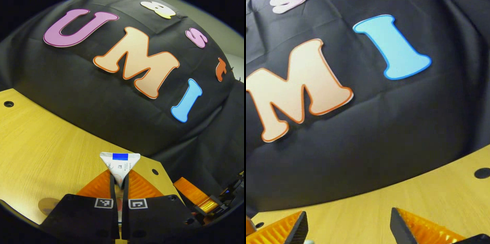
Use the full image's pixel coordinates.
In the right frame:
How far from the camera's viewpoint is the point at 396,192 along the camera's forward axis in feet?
1.333

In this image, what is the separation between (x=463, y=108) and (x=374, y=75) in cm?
29.5

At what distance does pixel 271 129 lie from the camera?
0.506 m

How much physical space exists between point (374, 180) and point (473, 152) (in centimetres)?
34.6

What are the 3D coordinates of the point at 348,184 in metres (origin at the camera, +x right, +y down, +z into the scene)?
(-0.059, 0.226, 0.497)

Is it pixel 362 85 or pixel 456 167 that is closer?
pixel 456 167

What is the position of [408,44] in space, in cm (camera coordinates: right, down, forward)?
(13.6, -28.3, 47.0)

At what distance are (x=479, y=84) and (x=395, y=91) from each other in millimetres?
306

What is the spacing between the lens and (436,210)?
0.267 m

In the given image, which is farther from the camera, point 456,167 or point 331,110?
point 331,110

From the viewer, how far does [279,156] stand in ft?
1.671

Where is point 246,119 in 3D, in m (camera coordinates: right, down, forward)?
(-0.449, -0.028, 0.504)

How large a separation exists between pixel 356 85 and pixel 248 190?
2.099 feet

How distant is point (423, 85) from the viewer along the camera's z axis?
1.532 ft

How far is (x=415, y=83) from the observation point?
470 mm

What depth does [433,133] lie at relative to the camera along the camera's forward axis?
18.40 inches

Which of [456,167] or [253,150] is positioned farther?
[253,150]

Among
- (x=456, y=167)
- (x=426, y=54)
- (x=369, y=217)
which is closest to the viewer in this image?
(x=369, y=217)

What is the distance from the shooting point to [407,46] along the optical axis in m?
0.472

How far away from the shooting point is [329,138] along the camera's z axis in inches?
19.50

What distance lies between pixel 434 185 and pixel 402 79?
341 millimetres

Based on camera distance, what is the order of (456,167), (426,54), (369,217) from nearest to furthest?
(369,217) < (456,167) < (426,54)
